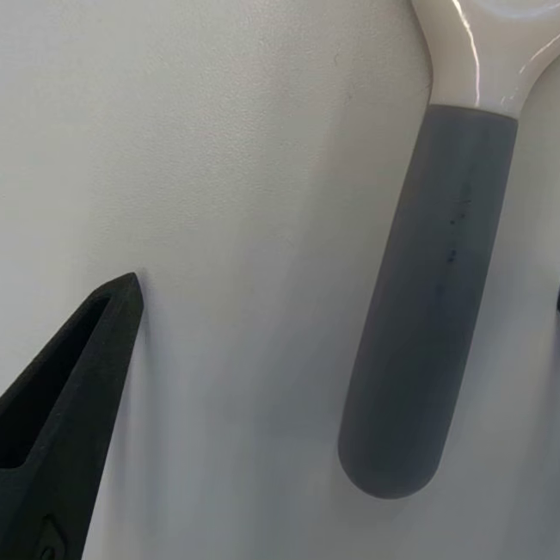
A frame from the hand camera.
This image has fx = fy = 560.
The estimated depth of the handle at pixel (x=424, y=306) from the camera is 10.8 centimetres.
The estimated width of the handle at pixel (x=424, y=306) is 2.1 centimetres.
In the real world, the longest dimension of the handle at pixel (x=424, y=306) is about 8.2 centimetres.
